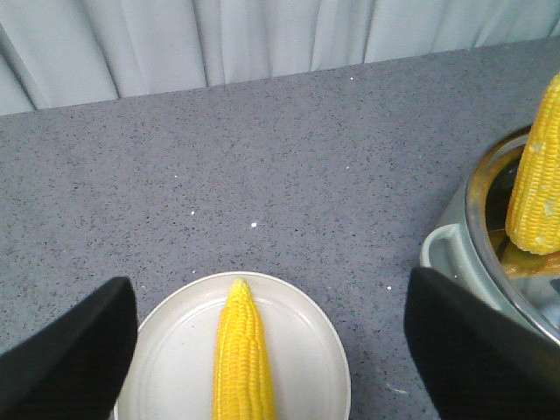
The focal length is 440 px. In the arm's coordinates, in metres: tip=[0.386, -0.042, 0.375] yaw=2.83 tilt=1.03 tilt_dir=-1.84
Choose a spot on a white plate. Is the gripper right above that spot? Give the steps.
White plate: pixel (168, 384)
Spot straight below the gripper: below the picture
Error right in the picture ~ -0.101 m
Error up in the picture ~ 0.052 m
Picture right, in the arm's axes = (cos(yaw), sin(yaw)) = (cos(2.83), sin(2.83)) = (-0.952, 0.307)
Picture up, in the arm's axes = (-sin(yaw), cos(yaw)) = (-0.307, -0.952)
Move = error right * picture right + error up * picture up = -0.101 * (-0.952, 0.307) + 0.052 * (-0.307, -0.952) = (0.080, -0.081) m
Goal = tip + move = (0.386, -0.042) + (0.080, -0.081) = (0.466, -0.123) m
Length of the move = sqrt(0.080**2 + (-0.081)**2) = 0.114 m
Lined up (within 0.02 m)? 0.114 >= 0.02, so no
